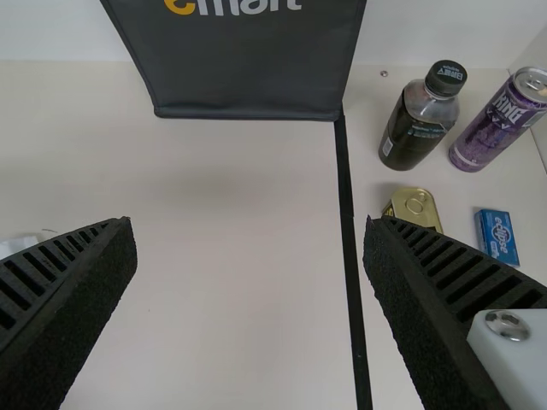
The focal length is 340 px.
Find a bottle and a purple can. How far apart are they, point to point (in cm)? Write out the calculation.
Bottle: at (426, 111), depth ≈ 39.5 cm
Purple can: at (517, 106), depth ≈ 37.9 cm
Offset across the image ≈ 9.8 cm
Depth offset = 39.5 - 37.9 = 1.6 cm
Total distance = sqrt(offset across the image^2 + depth offset^2) = sqrt(9.8^2 + 1.6^2) = 9.9 cm
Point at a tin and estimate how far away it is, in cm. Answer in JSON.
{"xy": [413, 205], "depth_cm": 43.1}
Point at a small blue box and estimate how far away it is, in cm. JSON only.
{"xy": [494, 228], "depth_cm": 44.8}
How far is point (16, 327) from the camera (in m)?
0.07
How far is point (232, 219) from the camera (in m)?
0.47
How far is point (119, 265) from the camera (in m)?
0.10
